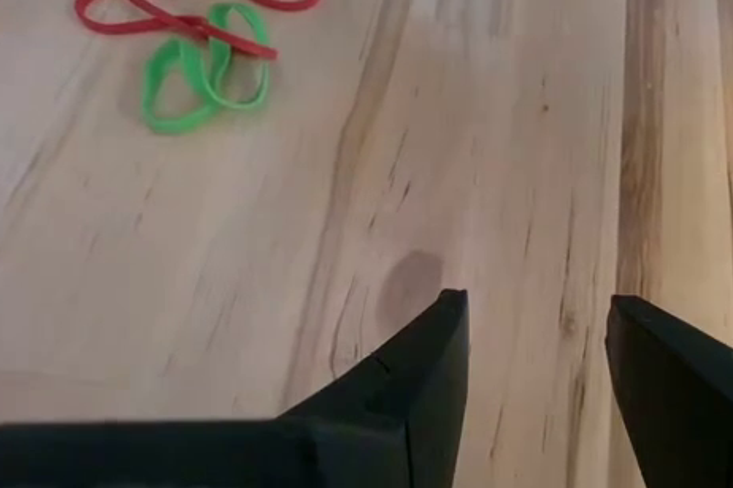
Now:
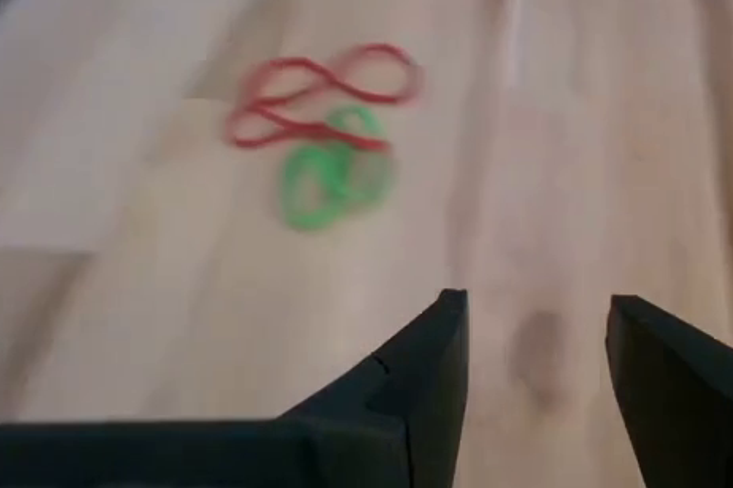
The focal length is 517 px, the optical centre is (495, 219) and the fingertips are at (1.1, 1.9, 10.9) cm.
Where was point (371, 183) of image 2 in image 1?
[250, 93]
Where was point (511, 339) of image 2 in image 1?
[385, 276]
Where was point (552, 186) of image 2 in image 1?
[453, 125]
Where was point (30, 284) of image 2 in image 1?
out of view
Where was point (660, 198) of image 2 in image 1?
[562, 154]
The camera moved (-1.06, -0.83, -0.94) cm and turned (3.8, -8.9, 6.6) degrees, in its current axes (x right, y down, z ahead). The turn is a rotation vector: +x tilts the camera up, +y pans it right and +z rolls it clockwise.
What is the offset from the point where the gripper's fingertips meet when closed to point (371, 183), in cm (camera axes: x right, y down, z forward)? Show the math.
In image 1: (250, 93)
Lens distortion: small
Corrected for the turn = (250, 93) rotated by (-3.8, 8.9, -6.6) degrees = (335, 157)
Parallax in x = 335 - 371 = -36 px
Pixels from centre = 335 - 495 = -160 px
Depth = (focal length × move right - pixels from centre × move ahead) / parallax = (517 × (-1.06) - (-160) × (-0.94)) / (-36) = (-548.02 - 150.4) / (-36) = -698.42 / (-36) = 19.4 cm
Right of the camera = (x - centre x) × depth / focal length = (371 - 495) × 19.4 / 517 = -4.7 cm
Down from the camera = (y - centre y) × depth / focal length = (183 - 219) × 19.4 / 517 = -1.4 cm
Offset = (right, down, depth) - fingertips = (-4.7, -1.4, 19.4) - (1.1, 1.9, 10.9) = (-5.8, -3.3, 8.5) cm
If I closed now, would that point be between the fingertips? no
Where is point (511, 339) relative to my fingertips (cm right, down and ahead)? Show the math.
In image 1: (385, 276)
Lens distortion: small
Corrected for the turn = (385, 276) rotated by (-3.8, 8.9, -6.6) degrees = (475, 317)
Parallax in x = 475 - 511 = -36 px
Pixels from centre = 475 - 495 = -20 px
Depth = (focal length × move right - pixels from centre × move ahead) / parallax = (517 × (-1.06) - (-20) × (-0.94)) / (-36) = (-548.02 - 18.8) / (-36) = -566.82 / (-36) = 15.7 cm
Right of the camera = (x - centre x) × depth / focal length = (511 - 495) × 15.7 / 517 = 0.5 cm
Down from the camera = (y - centre y) × depth / focal length = (339 - 219) × 15.7 / 517 = 3.6 cm
Offset = (right, down, depth) - fingertips = (0.5, 3.6, 15.7) - (1.1, 1.9, 10.9) = (-0.6, 1.7, 4.8) cm
If I closed now, would that point be between the fingertips? no
